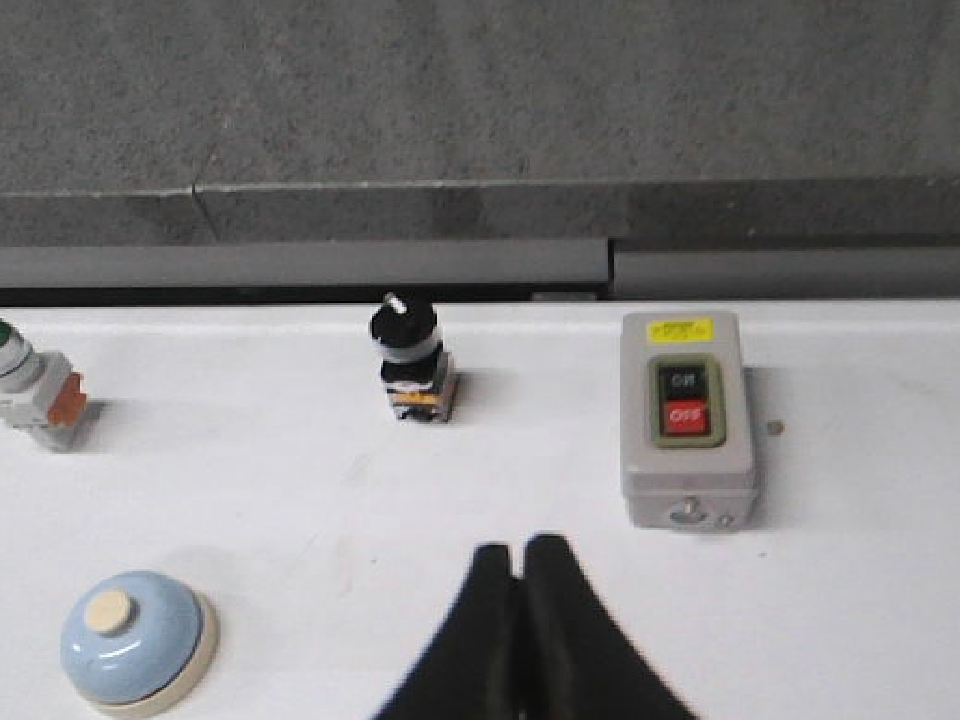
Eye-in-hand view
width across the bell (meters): 0.063
